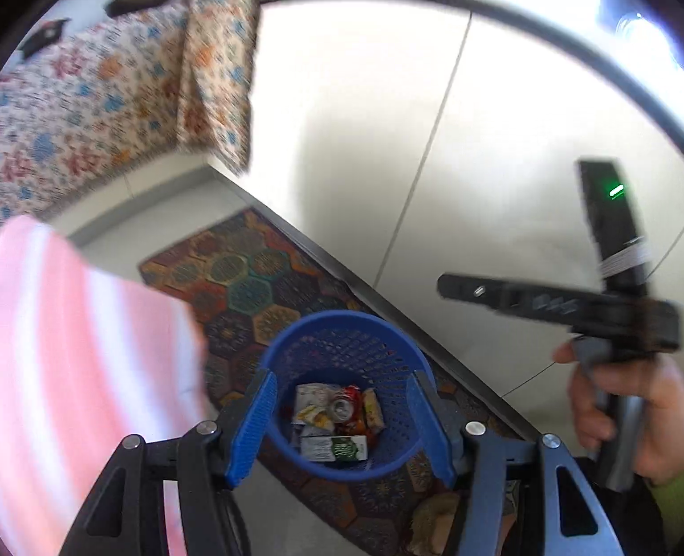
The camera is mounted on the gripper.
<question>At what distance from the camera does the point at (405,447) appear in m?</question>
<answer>0.318 m.</answer>
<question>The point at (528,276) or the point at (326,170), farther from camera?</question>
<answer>The point at (326,170).</answer>
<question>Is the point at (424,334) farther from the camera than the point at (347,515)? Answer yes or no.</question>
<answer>Yes.</answer>
